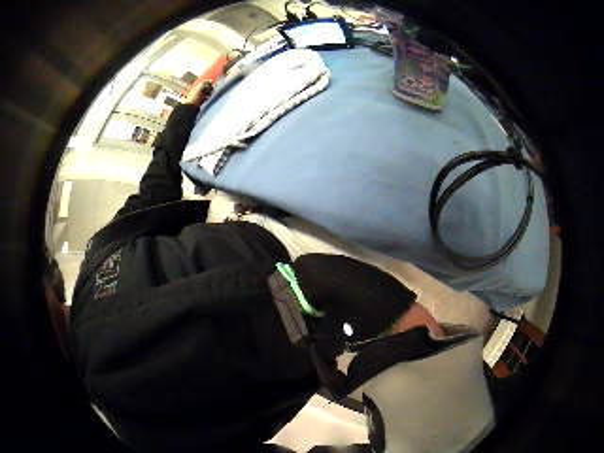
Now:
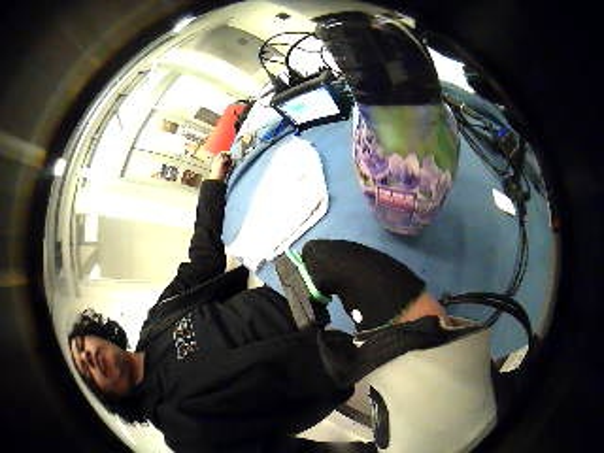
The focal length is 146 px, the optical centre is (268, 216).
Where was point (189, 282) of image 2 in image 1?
[133, 222]
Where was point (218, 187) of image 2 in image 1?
[189, 113]
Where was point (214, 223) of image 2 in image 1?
[175, 149]
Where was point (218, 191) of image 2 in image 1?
[188, 117]
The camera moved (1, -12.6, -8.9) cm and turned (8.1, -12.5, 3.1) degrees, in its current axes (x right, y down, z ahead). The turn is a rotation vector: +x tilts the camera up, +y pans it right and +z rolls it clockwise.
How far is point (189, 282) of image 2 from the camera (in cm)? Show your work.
Match in image 1: (133, 222)
Lens distortion: too large to triangulate
Depth by eye: about 36.1 cm
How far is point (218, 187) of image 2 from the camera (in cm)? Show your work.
Match in image 1: (189, 113)
Lens distortion: too large to triangulate
Depth by eye: about 50.9 cm
